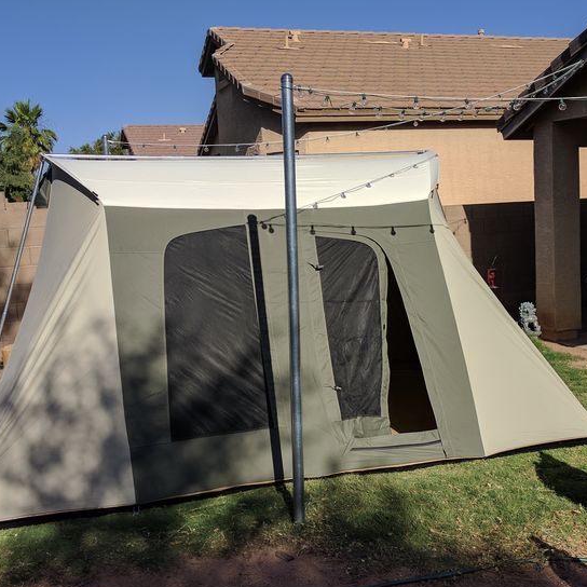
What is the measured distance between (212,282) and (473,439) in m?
2.08

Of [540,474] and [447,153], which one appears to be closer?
[540,474]

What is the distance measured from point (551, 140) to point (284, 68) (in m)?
5.79

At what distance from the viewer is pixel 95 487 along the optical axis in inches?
185

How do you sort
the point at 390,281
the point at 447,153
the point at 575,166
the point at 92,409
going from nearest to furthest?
the point at 92,409 → the point at 390,281 → the point at 575,166 → the point at 447,153

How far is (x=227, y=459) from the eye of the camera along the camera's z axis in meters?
4.96

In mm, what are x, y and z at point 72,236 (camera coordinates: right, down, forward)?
(-1480, -379, 5304)

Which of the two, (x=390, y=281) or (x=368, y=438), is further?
(x=390, y=281)

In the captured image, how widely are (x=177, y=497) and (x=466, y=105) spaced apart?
3356 mm

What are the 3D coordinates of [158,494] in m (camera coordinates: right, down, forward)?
(-0.83, 1.23, 4.77)

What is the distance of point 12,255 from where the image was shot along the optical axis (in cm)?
979

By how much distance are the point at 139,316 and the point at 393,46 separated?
12.1 m

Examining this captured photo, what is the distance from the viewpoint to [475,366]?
5431mm

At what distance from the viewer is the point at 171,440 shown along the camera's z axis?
4881 millimetres

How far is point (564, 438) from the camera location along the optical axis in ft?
18.2

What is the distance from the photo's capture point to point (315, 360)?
17.1 feet

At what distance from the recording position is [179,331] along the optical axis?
5.02 meters

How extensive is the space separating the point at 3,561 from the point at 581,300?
8949 mm

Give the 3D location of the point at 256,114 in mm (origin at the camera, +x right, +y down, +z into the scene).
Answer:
(-621, -2997, 13216)

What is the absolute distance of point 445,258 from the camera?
5587mm

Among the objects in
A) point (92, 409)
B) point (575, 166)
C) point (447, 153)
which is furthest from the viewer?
point (447, 153)

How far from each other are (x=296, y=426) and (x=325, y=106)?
308 inches

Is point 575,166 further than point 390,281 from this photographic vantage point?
Yes
